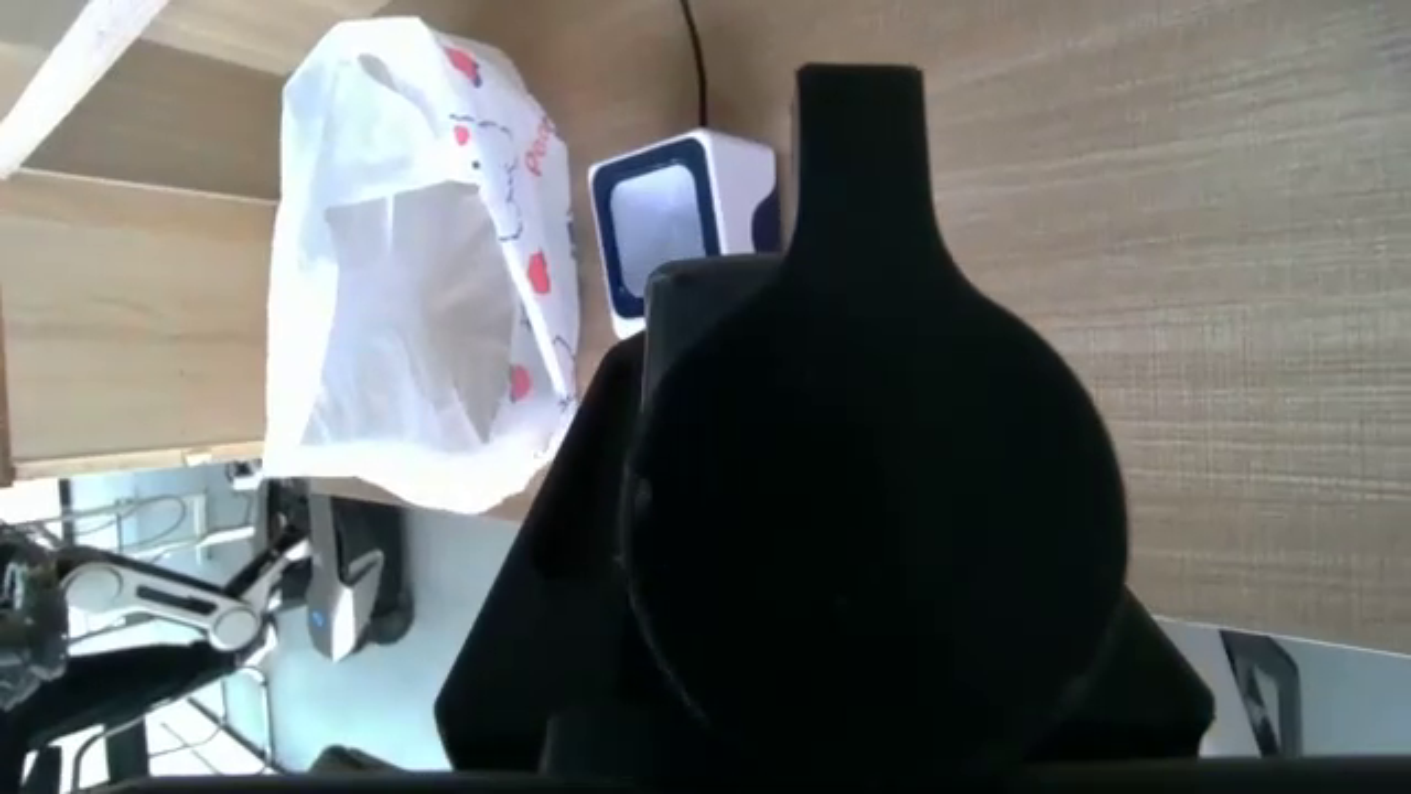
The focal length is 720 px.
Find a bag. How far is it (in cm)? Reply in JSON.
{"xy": [424, 272], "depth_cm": 61.7}
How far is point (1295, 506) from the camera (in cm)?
28.5
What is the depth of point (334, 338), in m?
0.559
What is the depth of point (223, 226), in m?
0.780
